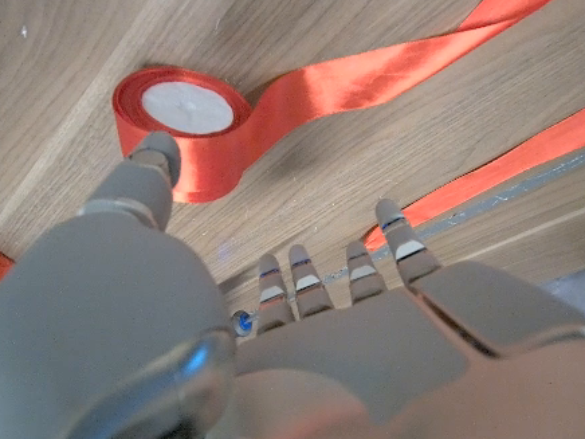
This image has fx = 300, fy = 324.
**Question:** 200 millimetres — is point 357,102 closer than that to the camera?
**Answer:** no

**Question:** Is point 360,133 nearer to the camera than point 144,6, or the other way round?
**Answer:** Point 144,6 is nearer.

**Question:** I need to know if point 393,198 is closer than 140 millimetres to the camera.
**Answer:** no

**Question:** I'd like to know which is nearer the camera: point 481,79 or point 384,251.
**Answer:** It's point 481,79.

